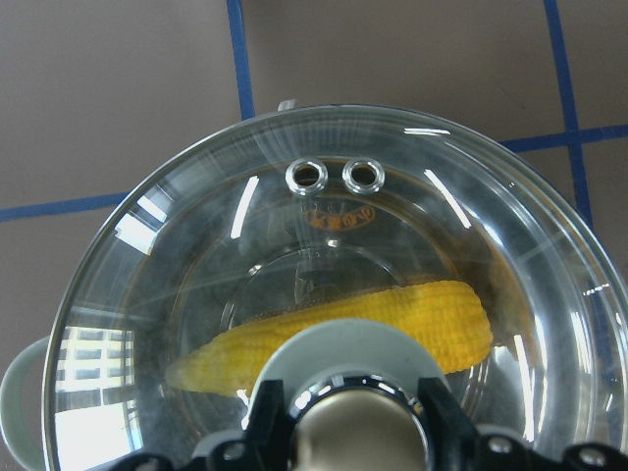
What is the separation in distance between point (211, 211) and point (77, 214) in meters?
0.162

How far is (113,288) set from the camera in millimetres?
212

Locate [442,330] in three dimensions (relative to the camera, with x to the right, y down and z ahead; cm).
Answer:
(6.4, 5.1, 23.7)

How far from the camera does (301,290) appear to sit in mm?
275

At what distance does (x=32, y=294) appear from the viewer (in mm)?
336

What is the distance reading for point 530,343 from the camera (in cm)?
23.1

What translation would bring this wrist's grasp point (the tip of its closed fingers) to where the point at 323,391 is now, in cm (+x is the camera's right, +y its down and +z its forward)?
(-1.0, -1.3, -2.5)

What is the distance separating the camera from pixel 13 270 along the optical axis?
33.7 cm

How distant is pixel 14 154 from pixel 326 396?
329 mm

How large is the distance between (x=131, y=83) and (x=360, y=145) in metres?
0.210

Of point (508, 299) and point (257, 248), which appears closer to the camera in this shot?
point (508, 299)

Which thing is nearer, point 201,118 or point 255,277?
point 255,277

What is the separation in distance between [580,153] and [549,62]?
7.3cm

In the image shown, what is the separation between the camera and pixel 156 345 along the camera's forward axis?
23.4 centimetres

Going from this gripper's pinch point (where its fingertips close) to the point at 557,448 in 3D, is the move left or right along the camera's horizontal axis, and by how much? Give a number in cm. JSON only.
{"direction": "right", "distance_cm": 10.0}

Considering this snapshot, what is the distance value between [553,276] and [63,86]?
0.355m

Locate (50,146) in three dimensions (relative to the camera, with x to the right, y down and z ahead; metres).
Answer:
(-0.203, -0.065, 0.340)

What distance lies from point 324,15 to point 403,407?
30.2 centimetres

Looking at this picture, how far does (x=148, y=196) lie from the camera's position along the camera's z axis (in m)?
0.212

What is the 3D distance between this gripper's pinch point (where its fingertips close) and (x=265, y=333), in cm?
8.9

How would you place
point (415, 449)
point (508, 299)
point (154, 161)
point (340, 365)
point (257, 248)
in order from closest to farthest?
point (415, 449) < point (340, 365) < point (508, 299) < point (257, 248) < point (154, 161)

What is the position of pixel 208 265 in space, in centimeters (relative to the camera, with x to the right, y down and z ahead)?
(-6.1, 1.8, 25.0)

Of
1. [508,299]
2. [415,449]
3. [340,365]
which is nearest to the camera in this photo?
[415,449]

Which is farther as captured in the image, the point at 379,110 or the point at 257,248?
the point at 257,248

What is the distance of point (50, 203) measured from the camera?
338 millimetres

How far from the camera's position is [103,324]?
0.691 feet

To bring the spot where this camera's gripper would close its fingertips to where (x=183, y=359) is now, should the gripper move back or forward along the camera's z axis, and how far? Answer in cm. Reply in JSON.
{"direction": "forward", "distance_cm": 8.3}
